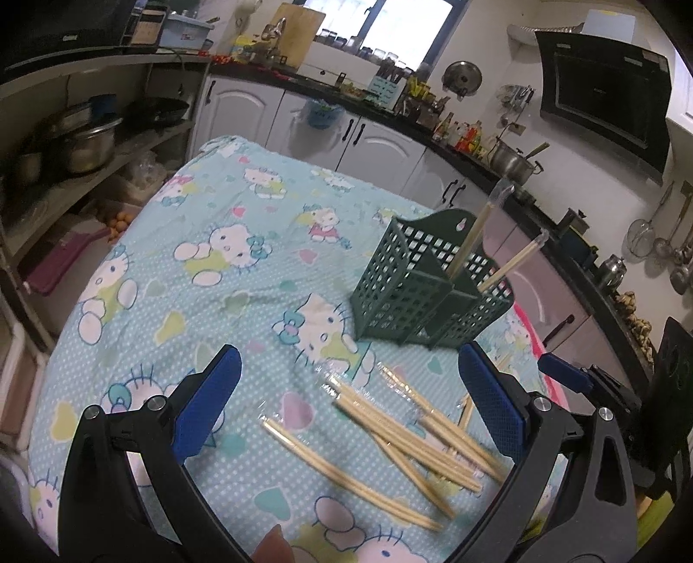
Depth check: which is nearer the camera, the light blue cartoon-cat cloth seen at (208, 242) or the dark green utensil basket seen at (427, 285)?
dark green utensil basket
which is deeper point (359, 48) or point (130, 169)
point (359, 48)
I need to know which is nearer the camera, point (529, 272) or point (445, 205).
point (529, 272)
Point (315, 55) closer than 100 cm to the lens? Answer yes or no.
No
